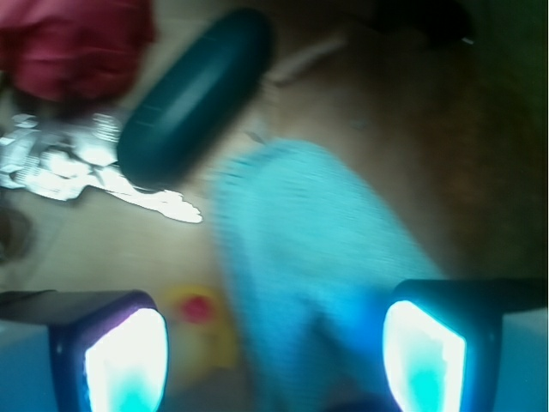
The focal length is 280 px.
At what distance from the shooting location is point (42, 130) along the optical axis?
0.304 feet

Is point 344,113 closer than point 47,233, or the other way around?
point 47,233

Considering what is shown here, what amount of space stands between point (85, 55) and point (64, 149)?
3.4 centimetres

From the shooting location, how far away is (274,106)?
0.346 feet

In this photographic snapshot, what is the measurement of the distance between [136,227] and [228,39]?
70mm

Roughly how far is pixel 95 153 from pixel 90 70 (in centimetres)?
2.7

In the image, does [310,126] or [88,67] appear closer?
[88,67]

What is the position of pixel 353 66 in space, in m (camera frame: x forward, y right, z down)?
(0.113, 0.038, -0.059)

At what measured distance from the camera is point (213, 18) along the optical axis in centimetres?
11.0

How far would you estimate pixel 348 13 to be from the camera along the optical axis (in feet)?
0.376

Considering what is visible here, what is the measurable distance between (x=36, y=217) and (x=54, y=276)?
2.1cm

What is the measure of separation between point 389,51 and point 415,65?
0.013 metres

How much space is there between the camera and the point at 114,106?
9.9cm

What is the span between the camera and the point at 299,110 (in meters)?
0.109

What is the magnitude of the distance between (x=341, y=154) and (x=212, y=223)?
0.188ft

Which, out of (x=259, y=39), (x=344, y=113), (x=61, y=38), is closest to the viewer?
(x=61, y=38)

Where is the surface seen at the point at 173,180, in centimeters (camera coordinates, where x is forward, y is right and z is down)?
(9.3, -2.9, -1.0)

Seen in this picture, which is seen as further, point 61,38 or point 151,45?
point 151,45

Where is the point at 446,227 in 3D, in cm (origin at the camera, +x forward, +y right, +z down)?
(10.5, 7.1, 0.7)

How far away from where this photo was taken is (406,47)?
10.8 cm

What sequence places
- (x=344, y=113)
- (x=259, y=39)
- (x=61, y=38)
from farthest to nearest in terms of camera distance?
(x=344, y=113)
(x=259, y=39)
(x=61, y=38)

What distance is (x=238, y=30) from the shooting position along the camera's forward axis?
8.8 centimetres

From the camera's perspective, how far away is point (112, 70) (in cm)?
8.8
